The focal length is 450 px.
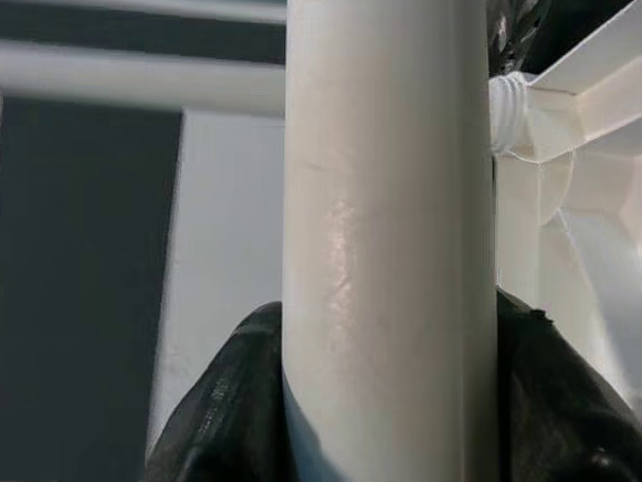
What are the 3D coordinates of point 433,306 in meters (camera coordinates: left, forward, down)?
(-0.016, 0.064, 0.009)

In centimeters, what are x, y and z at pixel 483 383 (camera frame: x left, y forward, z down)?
(-2.4, 6.6, 2.1)

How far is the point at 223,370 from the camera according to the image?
0.066 meters

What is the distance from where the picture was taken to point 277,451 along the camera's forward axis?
0.066 meters

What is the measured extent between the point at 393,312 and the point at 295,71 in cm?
4.3

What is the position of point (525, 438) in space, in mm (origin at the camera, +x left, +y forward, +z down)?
(-29, 62, 28)

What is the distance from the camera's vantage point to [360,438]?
0.204 feet

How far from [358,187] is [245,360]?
31 millimetres

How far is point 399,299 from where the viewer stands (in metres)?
0.063

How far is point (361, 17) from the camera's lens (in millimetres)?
67

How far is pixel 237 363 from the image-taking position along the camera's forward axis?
0.067 metres

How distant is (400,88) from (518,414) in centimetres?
5.0

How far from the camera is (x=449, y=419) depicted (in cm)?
6.3

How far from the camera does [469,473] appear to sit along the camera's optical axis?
2.50 inches

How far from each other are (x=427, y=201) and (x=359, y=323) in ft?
0.066

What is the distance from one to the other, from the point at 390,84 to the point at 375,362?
0.133 ft

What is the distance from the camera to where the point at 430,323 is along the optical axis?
6.3cm

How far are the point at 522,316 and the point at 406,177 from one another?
30mm
